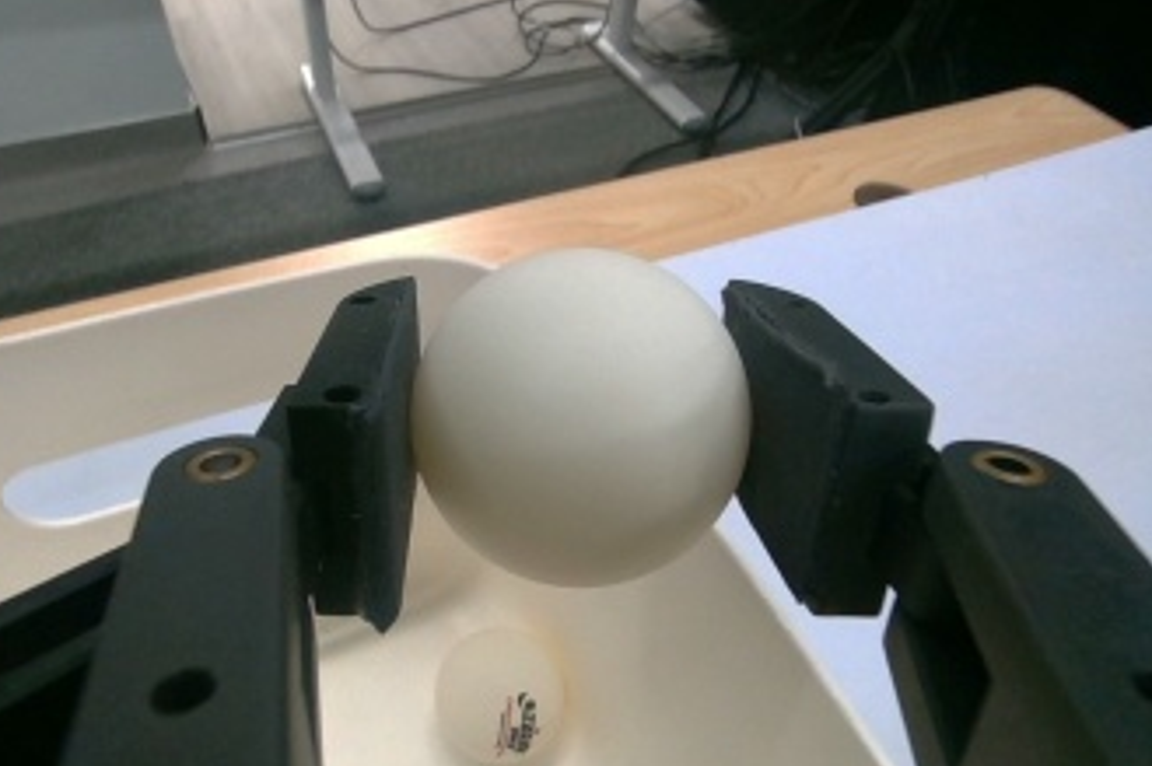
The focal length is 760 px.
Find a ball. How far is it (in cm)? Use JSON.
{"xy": [498, 683], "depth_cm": 23.2}
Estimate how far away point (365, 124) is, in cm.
174.2
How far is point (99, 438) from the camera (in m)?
0.181
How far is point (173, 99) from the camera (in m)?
1.596
